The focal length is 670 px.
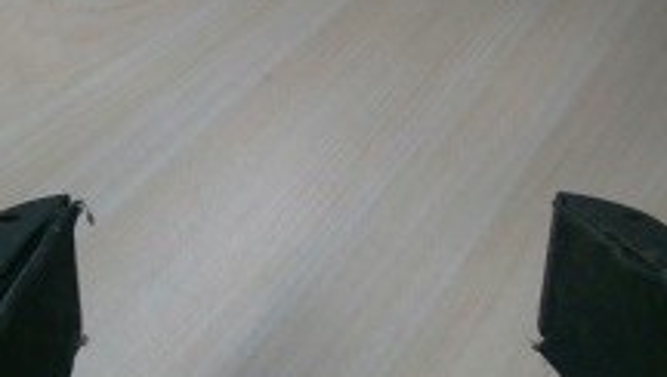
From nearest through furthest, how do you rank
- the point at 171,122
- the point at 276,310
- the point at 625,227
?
the point at 625,227 → the point at 276,310 → the point at 171,122

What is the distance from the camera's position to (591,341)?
87mm

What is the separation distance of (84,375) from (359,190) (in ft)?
0.29

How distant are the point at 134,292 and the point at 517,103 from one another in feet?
0.44

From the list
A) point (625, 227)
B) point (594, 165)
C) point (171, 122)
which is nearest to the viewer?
point (625, 227)

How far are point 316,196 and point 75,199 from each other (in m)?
0.07

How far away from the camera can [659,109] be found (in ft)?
0.77

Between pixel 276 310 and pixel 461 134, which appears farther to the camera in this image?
pixel 461 134

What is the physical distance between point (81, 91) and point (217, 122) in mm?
42

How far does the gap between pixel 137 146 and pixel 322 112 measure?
0.187ft

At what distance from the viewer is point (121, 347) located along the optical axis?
0.501 feet

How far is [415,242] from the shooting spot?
0.606 ft

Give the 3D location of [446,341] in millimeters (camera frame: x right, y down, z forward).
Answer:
(27, 38, 170)

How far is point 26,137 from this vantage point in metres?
0.18

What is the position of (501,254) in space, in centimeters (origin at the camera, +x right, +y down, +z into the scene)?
(4.5, 1.8, 18.8)

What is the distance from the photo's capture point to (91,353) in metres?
0.15

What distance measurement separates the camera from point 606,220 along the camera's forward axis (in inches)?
3.41

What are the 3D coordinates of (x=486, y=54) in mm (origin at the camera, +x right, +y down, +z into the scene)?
(51, -46, 234)

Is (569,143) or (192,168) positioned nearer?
(192,168)

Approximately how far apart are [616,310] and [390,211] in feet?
0.36

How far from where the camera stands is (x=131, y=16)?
21.4 centimetres

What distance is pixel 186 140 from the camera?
0.19m

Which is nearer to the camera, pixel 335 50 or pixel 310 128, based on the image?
pixel 310 128
